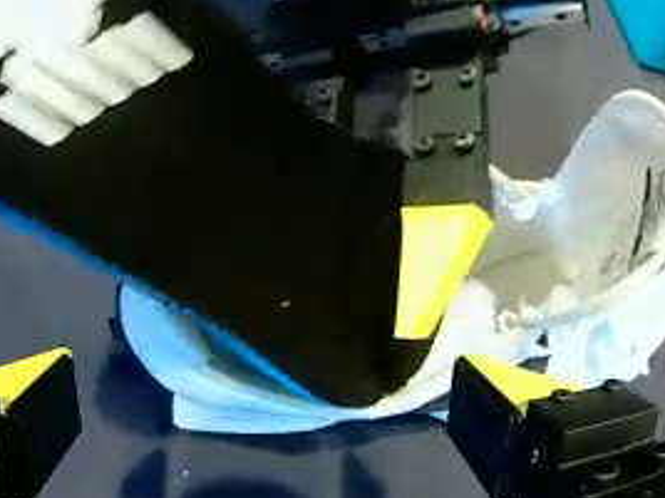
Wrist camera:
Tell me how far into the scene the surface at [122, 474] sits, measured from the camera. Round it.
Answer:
23 cm
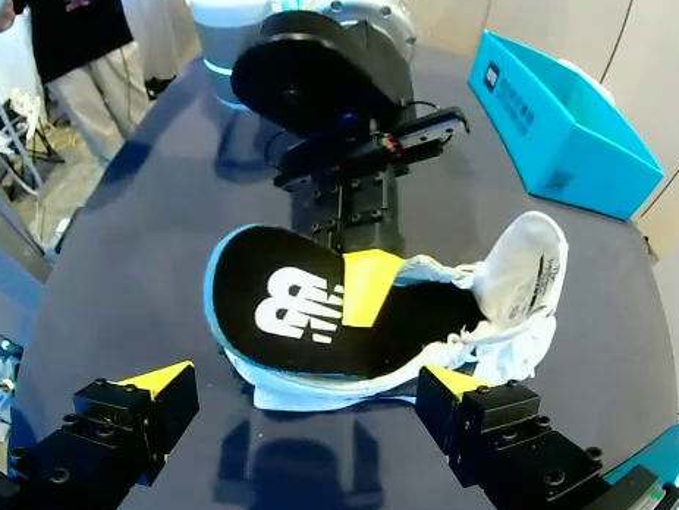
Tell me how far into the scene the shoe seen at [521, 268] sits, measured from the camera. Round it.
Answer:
16 cm
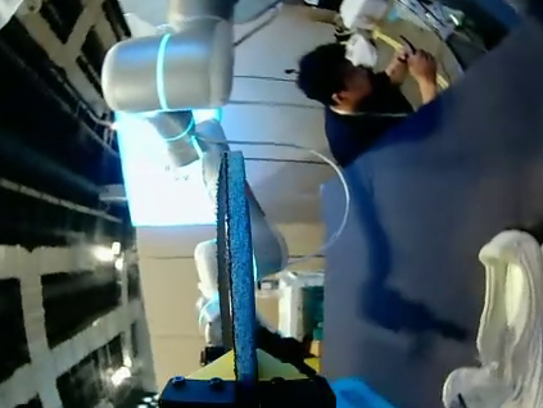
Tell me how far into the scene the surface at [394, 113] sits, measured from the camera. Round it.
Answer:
106 cm
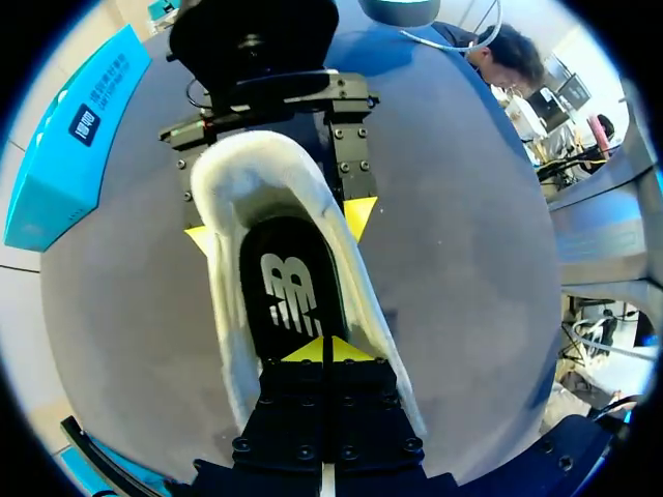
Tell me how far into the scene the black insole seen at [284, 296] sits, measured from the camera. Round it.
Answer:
12 cm
